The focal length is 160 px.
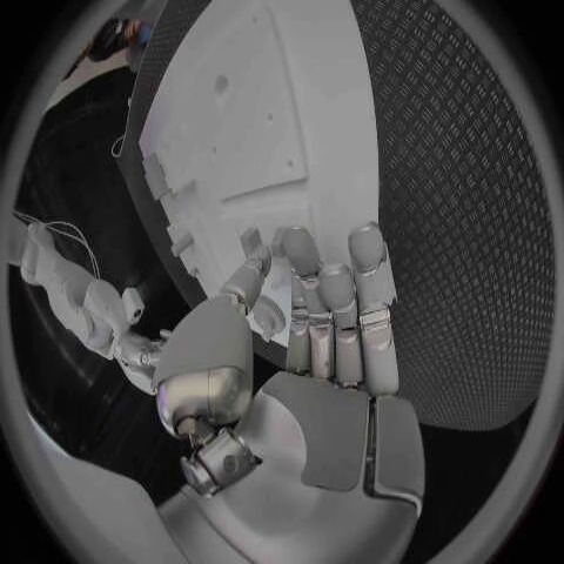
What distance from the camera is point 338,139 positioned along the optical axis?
0.084 m

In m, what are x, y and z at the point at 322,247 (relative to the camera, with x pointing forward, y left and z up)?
(0.135, -0.034, 0.024)

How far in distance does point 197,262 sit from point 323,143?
26.3 centimetres

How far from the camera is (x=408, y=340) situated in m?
0.138

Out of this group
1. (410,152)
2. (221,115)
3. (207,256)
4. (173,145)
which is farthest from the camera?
(207,256)

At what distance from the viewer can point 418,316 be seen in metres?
0.119

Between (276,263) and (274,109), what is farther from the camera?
(276,263)

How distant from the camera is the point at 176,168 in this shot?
5.95 inches

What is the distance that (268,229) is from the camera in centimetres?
14.4

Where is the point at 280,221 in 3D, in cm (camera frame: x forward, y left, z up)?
(13.3, 0.3, 4.2)

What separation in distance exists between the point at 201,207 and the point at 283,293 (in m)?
0.149

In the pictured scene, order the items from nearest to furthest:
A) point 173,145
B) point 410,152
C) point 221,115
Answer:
point 410,152 → point 221,115 → point 173,145

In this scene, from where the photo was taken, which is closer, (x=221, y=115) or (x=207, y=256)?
(x=221, y=115)

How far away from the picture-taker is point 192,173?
16.5cm

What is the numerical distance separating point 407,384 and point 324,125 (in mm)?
270

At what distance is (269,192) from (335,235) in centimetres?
6.5

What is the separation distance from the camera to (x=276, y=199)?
13.3 centimetres

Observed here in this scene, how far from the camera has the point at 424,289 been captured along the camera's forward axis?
0.104 m

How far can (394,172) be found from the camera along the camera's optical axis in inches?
3.18

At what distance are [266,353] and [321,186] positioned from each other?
355mm

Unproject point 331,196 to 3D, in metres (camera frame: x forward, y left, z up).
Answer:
(0.108, -0.035, 0.050)

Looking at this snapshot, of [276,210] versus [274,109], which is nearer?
[274,109]

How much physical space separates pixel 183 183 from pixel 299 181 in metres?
0.151
